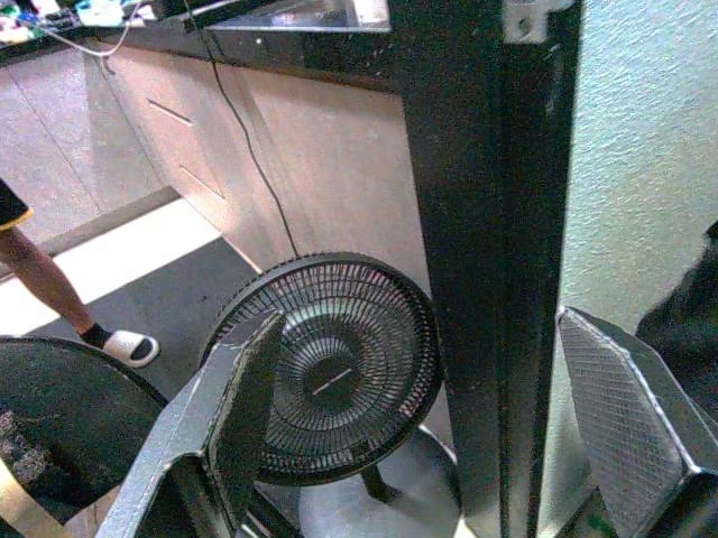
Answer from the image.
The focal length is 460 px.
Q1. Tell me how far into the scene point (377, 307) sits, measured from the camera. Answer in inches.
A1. around 23.2 inches

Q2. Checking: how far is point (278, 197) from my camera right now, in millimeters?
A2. around 901 millimeters

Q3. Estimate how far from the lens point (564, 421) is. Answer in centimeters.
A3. around 52.7 centimeters

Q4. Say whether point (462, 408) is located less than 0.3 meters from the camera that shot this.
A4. nope

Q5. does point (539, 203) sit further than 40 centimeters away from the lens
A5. nope

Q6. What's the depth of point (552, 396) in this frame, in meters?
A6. around 0.468 meters

